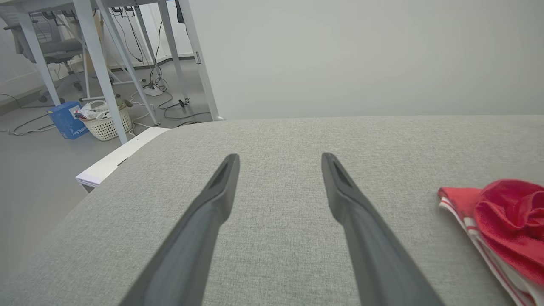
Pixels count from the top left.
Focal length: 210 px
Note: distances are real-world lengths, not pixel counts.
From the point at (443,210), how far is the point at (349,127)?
About 186 mm, straight-line.

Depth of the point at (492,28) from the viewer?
That's 440 mm.

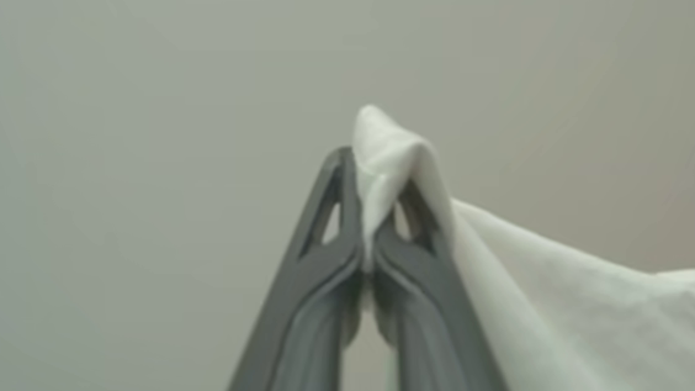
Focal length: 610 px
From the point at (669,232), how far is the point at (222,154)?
About 329 mm, straight-line.

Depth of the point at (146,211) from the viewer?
That's 405 mm.

